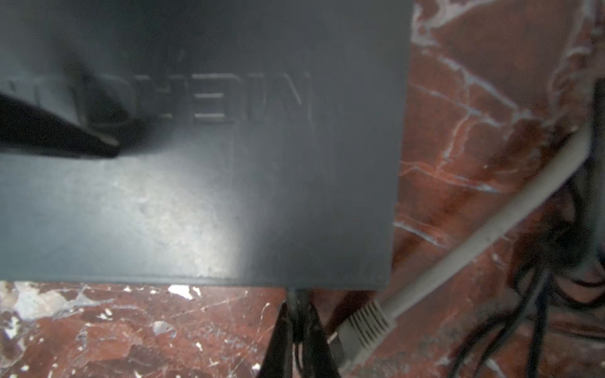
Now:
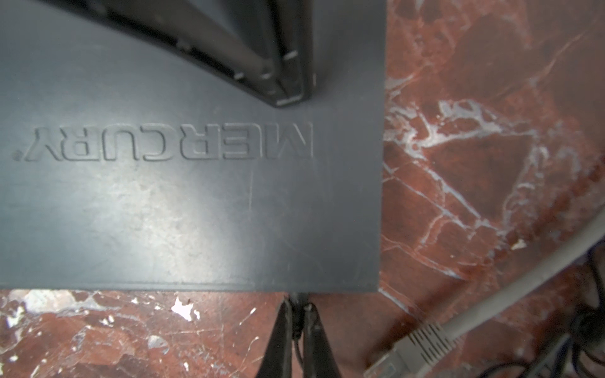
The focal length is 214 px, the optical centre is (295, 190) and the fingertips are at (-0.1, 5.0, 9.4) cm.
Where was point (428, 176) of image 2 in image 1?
[444, 68]
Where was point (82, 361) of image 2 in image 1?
[92, 359]
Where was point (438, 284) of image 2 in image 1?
[471, 205]
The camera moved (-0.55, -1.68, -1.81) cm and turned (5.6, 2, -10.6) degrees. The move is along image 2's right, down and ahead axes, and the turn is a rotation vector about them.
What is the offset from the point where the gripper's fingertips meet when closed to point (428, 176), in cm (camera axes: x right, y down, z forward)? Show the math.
Match in image 1: (444, 68)
Lens distortion: small
Corrected for the turn = (444, 68) rotated by (-5.6, -2, 10.6) degrees = (444, 123)
Disparity in y = 123 - 176 = -53 px
Pixels from centre = 123 - 190 = -67 px
Depth = (focal length · move down - pixels from centre · move ahead) / disparity = (214 · (-1.68) - (-67) · (-1.81)) / (-53) = (-359.52 - 121.27) / (-53) = -480.79 / (-53) = 9.1 cm
Right of the camera = (x - centre x) · depth / focal length = (428 - 295) · 9.1 / 214 = 5.7 cm
Down from the camera = (y - centre y) · depth / focal length = (176 - 190) · 9.1 / 214 = -0.6 cm
From the fingertips = (right, down, depth) - fingertips = (5.7, -0.6, 9.1) - (-0.1, 5.0, 9.4) = (5.8, -5.6, -0.3) cm
Between the fingers? no
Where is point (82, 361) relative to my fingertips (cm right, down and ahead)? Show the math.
Match in image 1: (92, 359)
Lens distortion: small
Corrected for the turn = (92, 359) rotated by (-5.6, -2, 10.6) degrees = (26, 356)
Disparity in x = 26 - 82 = -56 px
Pixels from centre = 26 - 295 = -269 px
Depth = (focal length · move right - pixels from centre · move ahead) / disparity = (214 · (-0.55) - (-269) · (-1.81)) / (-56) = (-117.7 - 486.89) / (-56) = -604.59 / (-56) = 10.8 cm
Right of the camera ≈ -10.8 cm
Down from the camera ≈ 8.1 cm
From the fingertips = (right, down, depth) - fingertips = (-10.8, 8.1, 10.8) - (-0.1, 5.0, 9.4) = (-10.7, 3.1, 1.4) cm
Between the fingers? no
